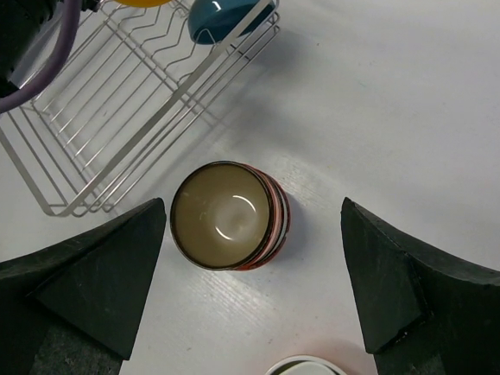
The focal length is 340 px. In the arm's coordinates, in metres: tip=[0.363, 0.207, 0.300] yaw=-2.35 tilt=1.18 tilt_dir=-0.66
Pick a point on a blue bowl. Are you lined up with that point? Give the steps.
Blue bowl: at (223, 3)
Spot straight below the gripper: (330, 246)
Offset right in the image ≈ -0.092 m
Offset up in the image ≈ 0.266 m
Image right, in the arm's axes = (cos(yaw), sin(yaw)) = (cos(-2.35), sin(-2.35)) = (-0.703, -0.711)
Image up, in the arm's axes = (-sin(yaw), cos(yaw)) = (0.711, -0.703)
Move = offset right * image right + offset up * image up = -0.092 * (-0.703, -0.711) + 0.266 * (0.711, -0.703) = (0.254, -0.122) m
Goal = tip + move = (0.363, 0.207) + (0.254, -0.122) = (0.617, 0.085) m
Length of the move = sqrt(0.254^2 + (-0.122)^2) = 0.282 m
Lined up (within 0.02 m)? 0.282 >= 0.02, so no
